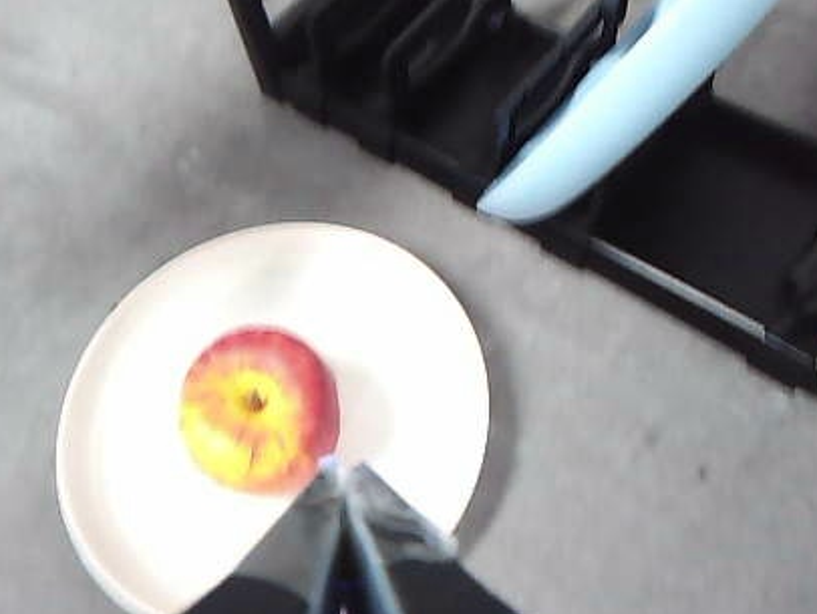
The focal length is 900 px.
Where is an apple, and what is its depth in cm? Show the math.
Pixel: (260, 399)
Edge pixels: (259, 327), (259, 490)
Size in the image = 490 - 327 = 163 px
Real size: about 6.7 cm
Depth = focal length * real size / size in the image = 900 * 6.7 / 163 = 37.0 cm
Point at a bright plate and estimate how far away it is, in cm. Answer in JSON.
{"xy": [157, 530], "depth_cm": 40.7}
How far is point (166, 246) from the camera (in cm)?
49.7
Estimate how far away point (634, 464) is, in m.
0.39
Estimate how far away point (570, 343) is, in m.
0.43
